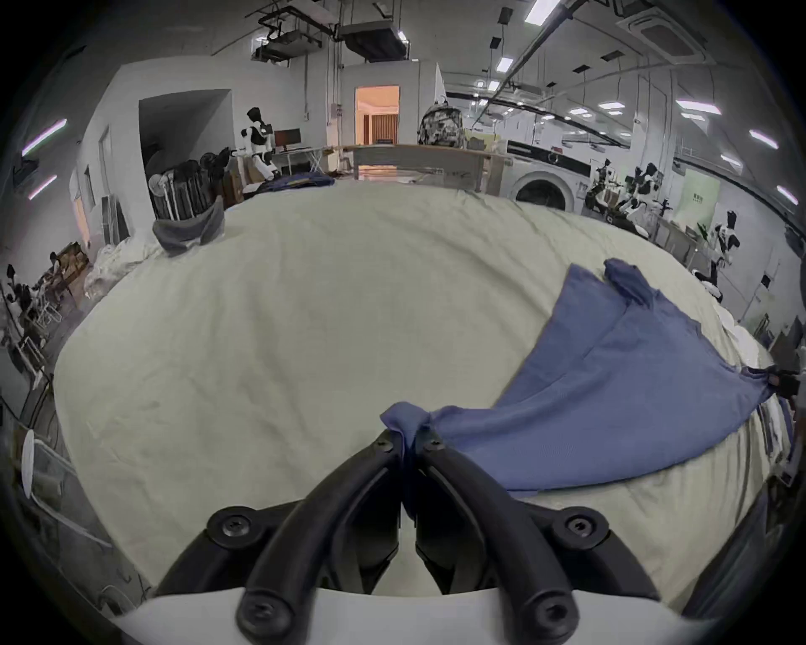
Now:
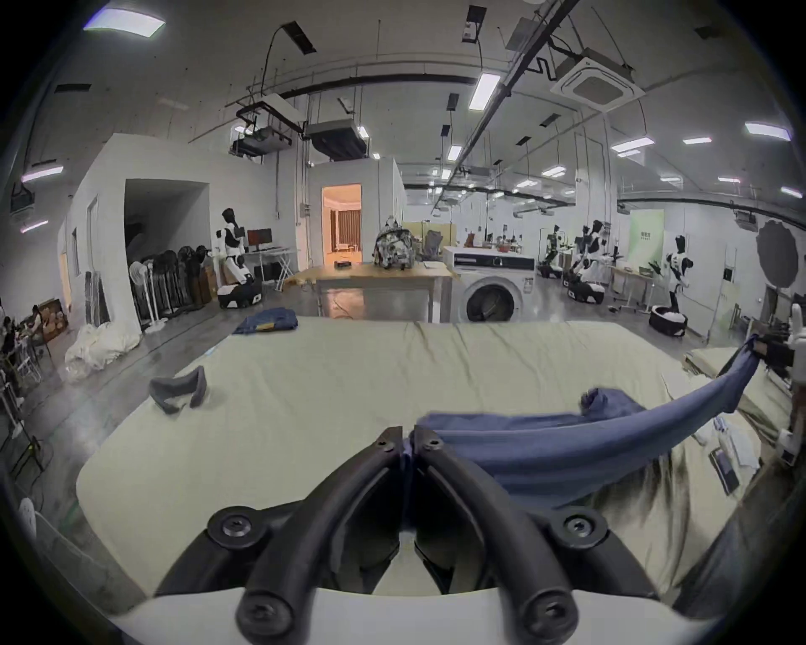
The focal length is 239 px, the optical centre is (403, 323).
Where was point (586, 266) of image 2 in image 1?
[633, 206]
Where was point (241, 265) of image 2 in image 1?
[268, 162]
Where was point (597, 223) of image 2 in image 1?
[651, 167]
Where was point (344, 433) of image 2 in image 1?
[394, 247]
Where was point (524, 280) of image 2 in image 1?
[578, 184]
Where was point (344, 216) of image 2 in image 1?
[379, 121]
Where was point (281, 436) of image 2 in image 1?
[308, 250]
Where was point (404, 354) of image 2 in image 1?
[460, 205]
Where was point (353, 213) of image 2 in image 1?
[389, 118]
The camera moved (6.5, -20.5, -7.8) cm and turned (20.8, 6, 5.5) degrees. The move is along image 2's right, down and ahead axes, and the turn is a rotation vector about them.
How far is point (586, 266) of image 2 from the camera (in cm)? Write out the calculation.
Match in image 1: (633, 206)
Lens distortion: too large to triangulate
Estimated depth: about 359.4 cm
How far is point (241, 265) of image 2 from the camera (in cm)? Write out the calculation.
Match in image 1: (268, 162)
Lens distortion: too large to triangulate
Estimated depth: about 310.6 cm
